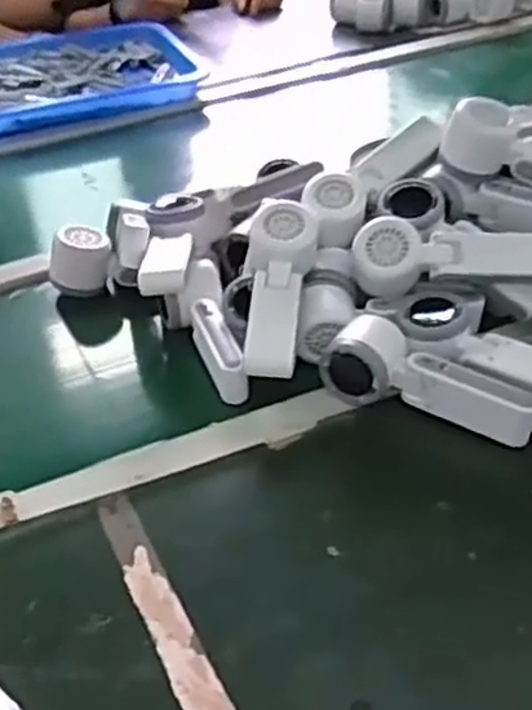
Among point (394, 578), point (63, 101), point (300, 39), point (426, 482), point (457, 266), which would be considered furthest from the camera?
point (300, 39)

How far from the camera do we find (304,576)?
0.56 metres

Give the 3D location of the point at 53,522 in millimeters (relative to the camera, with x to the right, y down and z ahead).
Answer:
(-153, 121, 603)

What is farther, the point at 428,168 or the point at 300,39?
the point at 300,39

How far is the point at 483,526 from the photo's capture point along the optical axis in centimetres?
59.2

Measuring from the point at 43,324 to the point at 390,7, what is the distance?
2.904 ft

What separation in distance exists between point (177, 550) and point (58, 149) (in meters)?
0.77

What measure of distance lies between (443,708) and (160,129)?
0.98 m

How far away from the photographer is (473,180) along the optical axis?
31.54 inches

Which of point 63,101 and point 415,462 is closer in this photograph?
point 415,462

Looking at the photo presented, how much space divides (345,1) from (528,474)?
1063mm

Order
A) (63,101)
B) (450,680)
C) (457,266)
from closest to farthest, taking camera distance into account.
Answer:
(450,680) → (457,266) → (63,101)

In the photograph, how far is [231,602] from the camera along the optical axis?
551 millimetres

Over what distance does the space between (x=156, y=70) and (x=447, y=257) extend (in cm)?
75.1

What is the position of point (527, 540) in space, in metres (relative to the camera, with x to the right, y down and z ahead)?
(0.179, 0.128, 0.588)

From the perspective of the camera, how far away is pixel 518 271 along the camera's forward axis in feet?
2.42

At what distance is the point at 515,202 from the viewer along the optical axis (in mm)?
788

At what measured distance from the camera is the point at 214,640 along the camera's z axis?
52.9 cm

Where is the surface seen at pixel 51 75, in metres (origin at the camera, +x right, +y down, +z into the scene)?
(-0.326, -0.421, 1.312)

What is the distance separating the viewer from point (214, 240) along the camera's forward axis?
34.23 inches

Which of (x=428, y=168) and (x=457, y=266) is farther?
(x=428, y=168)

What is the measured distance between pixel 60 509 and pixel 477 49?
113.8cm

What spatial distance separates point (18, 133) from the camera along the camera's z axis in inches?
45.56
